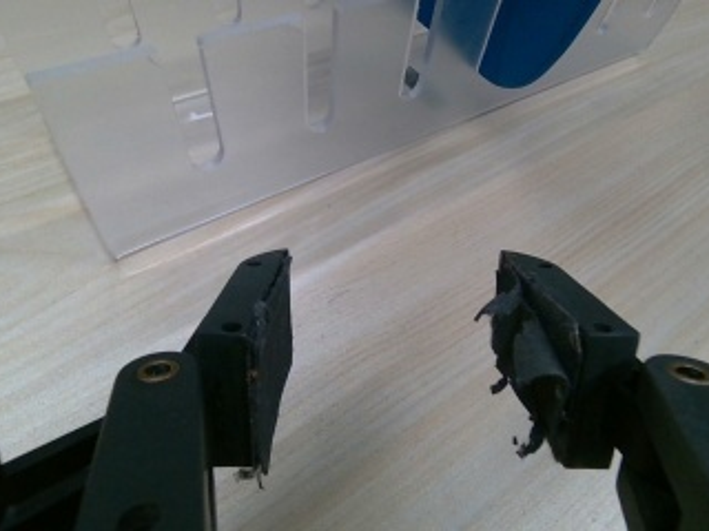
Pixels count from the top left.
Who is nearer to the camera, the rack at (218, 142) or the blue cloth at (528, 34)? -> The rack.
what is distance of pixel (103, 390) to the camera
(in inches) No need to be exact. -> About 5 in.
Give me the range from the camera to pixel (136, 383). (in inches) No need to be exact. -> About 3 in.
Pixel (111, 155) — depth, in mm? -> About 121 mm.
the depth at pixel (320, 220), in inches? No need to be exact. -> About 7 in.
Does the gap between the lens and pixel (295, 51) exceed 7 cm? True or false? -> True.
